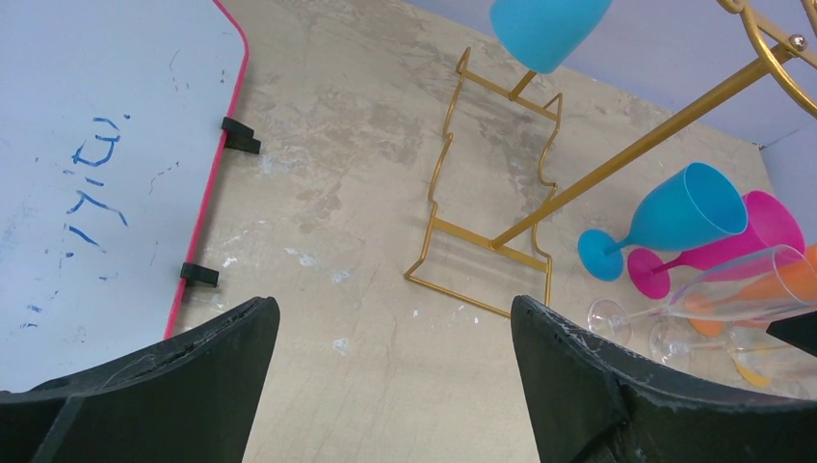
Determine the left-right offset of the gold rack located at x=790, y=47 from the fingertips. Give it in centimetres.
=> right 19.5
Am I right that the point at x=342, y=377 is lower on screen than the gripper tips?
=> yes
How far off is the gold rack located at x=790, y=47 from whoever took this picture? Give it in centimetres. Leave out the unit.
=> 20.5
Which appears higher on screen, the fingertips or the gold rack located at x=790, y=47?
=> the gold rack located at x=790, y=47
